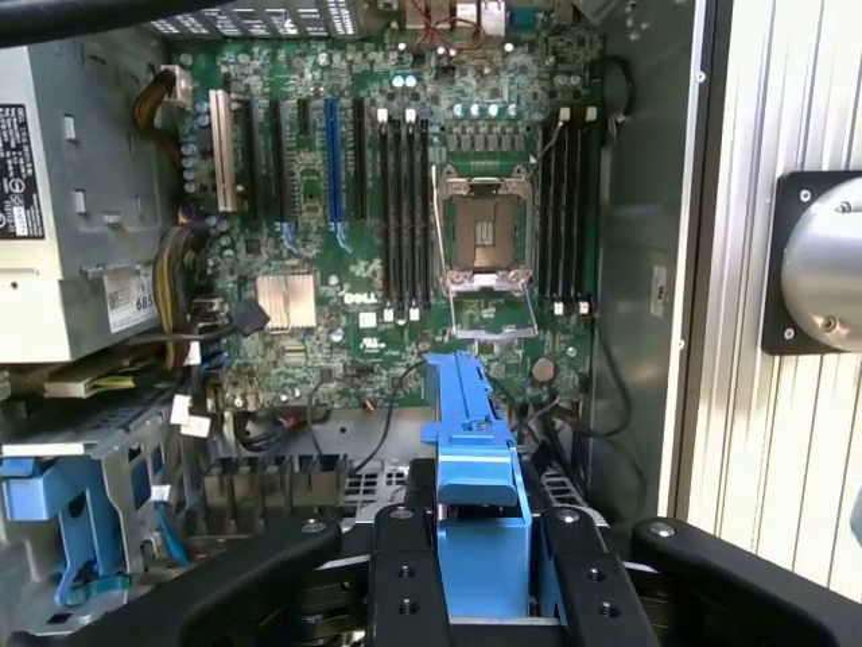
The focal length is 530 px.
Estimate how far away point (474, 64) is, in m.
0.400
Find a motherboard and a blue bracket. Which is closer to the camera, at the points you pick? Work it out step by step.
Motherboard: pixel (403, 202), depth ≈ 41.7 cm
Blue bracket: pixel (472, 458), depth ≈ 12.2 cm
Depths: 12.2 < 41.7
Closer: blue bracket
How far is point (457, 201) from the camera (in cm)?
41.8
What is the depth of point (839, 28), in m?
0.426
